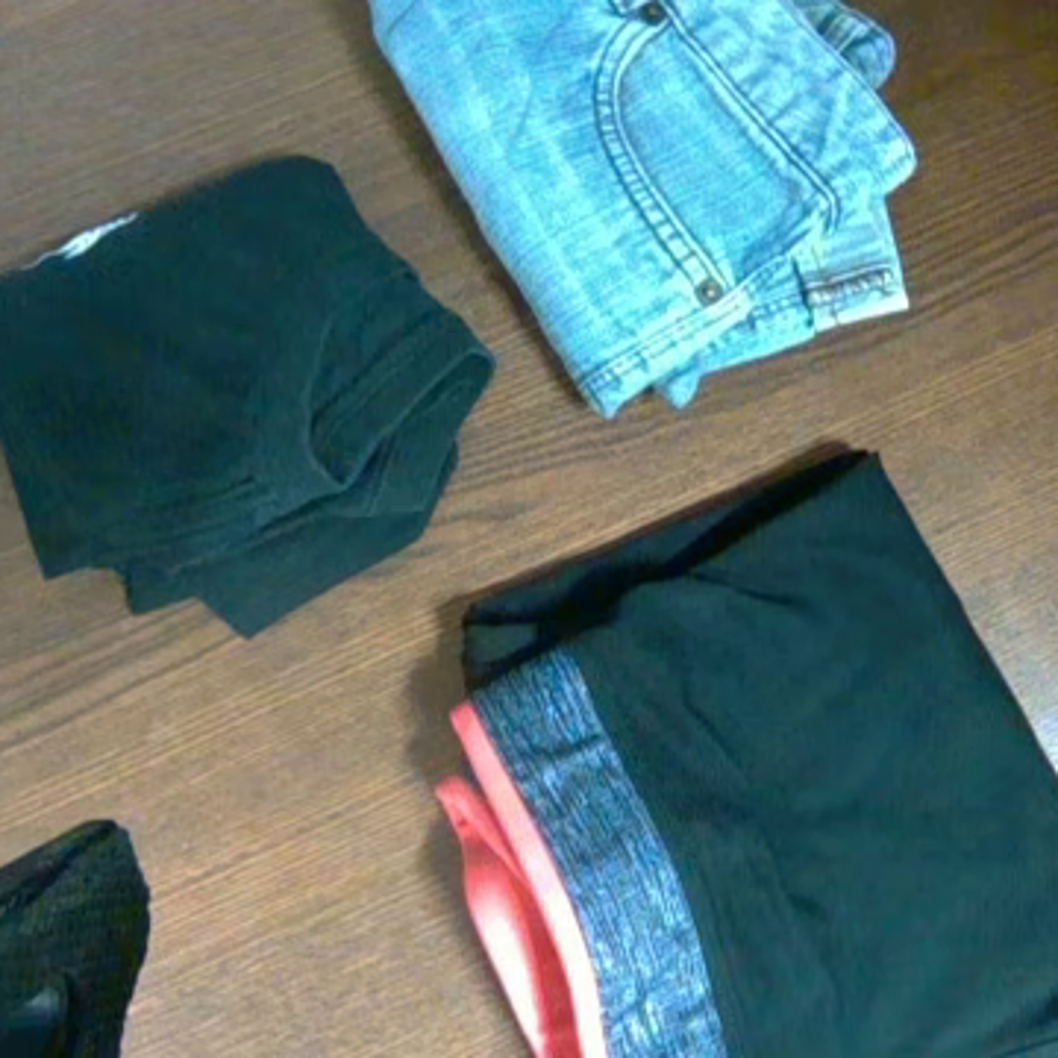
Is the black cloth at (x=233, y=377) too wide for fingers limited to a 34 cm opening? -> no
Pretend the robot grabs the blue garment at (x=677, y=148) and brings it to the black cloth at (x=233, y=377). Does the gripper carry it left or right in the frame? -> left
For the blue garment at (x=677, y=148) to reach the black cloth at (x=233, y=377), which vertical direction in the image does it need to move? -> down
